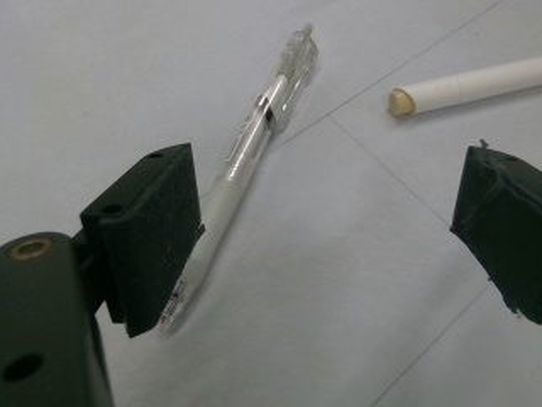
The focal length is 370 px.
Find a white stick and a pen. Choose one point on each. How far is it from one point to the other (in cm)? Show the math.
White stick: pixel (468, 87), depth ≈ 15.7 cm
Pen: pixel (266, 121), depth ≈ 15.0 cm
Difference across the image ≈ 8.7 cm
Depth difference = 15.7 - 15.0 = 0.7 cm
Total distance = √(difference across the image² + depth difference²) = √(8.7² + 0.7²) = 8.7 cm
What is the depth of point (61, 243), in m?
0.070
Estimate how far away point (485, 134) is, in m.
0.156
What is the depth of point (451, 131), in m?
0.157
